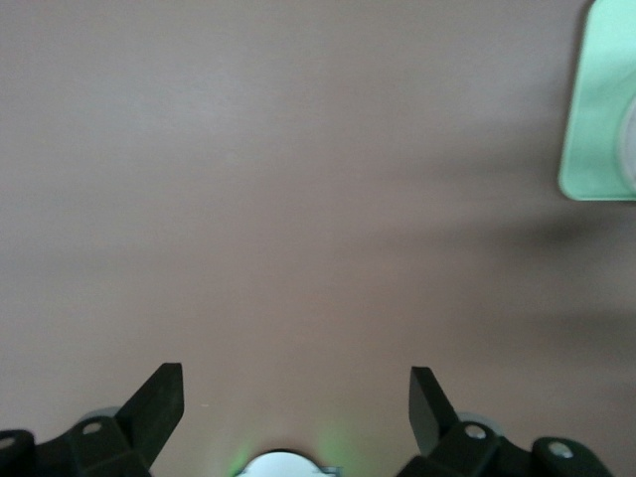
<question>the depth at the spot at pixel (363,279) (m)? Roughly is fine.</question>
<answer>About 0.60m</answer>
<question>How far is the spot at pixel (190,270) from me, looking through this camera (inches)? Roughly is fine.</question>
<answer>About 24in</answer>
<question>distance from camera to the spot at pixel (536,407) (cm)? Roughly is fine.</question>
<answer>About 65cm</answer>
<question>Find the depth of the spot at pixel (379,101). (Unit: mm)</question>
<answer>About 523mm</answer>
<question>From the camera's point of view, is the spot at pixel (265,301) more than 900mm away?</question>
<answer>No</answer>
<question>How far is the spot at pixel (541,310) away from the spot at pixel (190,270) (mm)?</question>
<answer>About 553mm</answer>
